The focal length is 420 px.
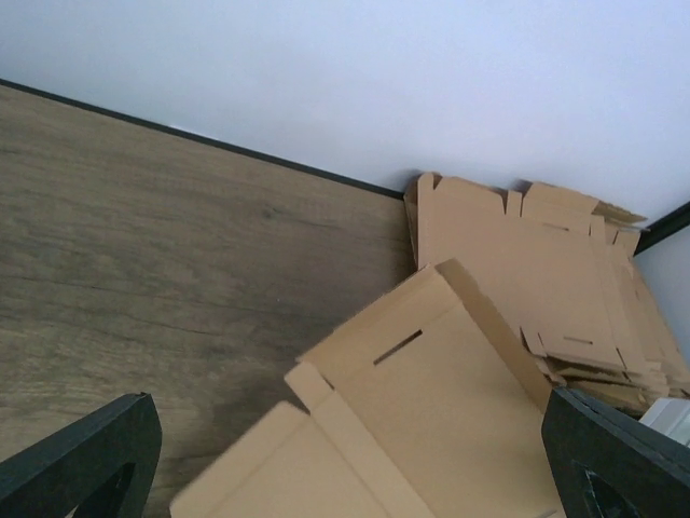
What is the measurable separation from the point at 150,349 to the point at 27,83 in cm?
36.4

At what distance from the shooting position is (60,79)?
0.49 meters

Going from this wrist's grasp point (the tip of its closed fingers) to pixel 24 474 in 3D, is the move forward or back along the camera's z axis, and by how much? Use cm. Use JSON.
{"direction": "back", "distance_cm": 3.5}

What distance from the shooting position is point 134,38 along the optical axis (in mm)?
455

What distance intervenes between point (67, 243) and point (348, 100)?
1.175 ft

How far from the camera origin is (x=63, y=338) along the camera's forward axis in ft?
1.18

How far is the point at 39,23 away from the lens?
437 millimetres

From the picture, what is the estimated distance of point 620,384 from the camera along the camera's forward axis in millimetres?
545

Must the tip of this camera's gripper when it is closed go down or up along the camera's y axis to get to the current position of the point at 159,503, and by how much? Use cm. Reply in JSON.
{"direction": "down", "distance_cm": 15.4}

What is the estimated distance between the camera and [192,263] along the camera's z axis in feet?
1.48

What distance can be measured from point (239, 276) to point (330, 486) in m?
0.25

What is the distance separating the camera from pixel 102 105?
0.52 m

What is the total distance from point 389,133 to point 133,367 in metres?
0.43

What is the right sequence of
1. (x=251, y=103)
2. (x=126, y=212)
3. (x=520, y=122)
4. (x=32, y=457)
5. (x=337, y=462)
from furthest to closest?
(x=520, y=122) → (x=251, y=103) → (x=126, y=212) → (x=337, y=462) → (x=32, y=457)

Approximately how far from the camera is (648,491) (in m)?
0.06

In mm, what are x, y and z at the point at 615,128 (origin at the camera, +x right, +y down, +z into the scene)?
(392, -197, 616)

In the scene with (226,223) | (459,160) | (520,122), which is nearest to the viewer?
(226,223)

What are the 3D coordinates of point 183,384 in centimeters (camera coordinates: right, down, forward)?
(-15.1, 11.1, 38.3)

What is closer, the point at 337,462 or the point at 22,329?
the point at 337,462

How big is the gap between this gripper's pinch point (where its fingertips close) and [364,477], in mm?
223

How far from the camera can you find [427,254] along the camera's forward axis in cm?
57.1

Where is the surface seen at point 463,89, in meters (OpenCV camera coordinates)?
(0.146, -0.222, 0.538)

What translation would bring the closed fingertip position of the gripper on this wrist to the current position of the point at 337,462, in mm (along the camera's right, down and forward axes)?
(-8, 101, 190)

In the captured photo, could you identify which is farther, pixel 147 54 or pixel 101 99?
pixel 101 99

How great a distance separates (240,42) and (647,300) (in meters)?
0.82

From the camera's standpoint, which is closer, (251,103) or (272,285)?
(272,285)

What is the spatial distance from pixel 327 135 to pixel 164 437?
41.9 centimetres
